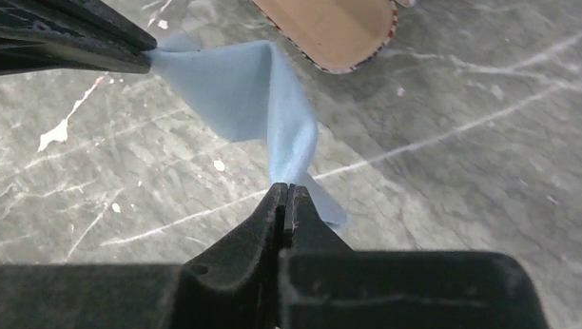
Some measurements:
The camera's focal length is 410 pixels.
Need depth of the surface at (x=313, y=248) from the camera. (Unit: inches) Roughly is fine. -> 3 inches
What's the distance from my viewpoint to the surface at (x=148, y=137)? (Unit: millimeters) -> 309 millimeters
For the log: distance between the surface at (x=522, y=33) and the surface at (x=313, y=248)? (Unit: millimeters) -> 208 millimeters
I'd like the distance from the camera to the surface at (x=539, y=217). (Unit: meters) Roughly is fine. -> 0.23 meters
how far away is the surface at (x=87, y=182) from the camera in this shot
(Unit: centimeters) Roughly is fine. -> 33 centimeters
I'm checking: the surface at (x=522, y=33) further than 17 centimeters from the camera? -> yep
